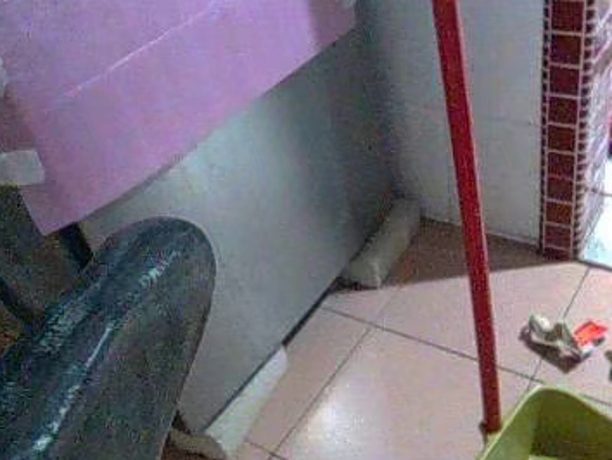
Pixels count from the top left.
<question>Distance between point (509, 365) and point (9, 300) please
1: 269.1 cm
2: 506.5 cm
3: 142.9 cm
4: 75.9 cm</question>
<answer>4</answer>
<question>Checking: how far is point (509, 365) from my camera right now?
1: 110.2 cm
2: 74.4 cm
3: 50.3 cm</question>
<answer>1</answer>
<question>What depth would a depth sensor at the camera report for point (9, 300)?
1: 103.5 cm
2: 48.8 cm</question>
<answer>1</answer>
